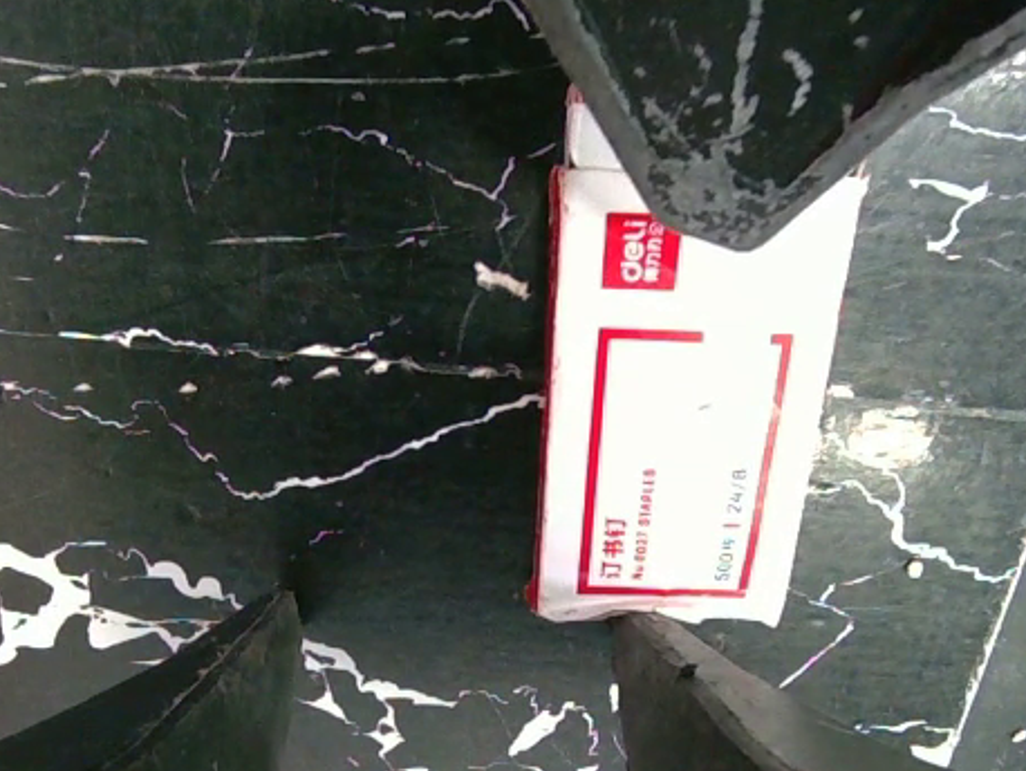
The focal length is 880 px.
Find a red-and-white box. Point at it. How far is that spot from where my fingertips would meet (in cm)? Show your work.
Where the fingertips would meet: at (451, 617), depth ≈ 14.9 cm
Red-and-white box: at (695, 406), depth ≈ 12.3 cm
Ahead = object depth − fingertip depth = 12.3 − 14.9 = -2.6 cm
Right of the fingertips ≈ 3.5 cm
Down from the fingertips ≈ -3.3 cm
Total distance = √(ahead² + right² + down²) = √((-2.6)² + 3.5² + (-3.3)²) = 5.5 cm
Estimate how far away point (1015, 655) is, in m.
0.171
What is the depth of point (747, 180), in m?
0.081
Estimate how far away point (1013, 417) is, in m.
0.134
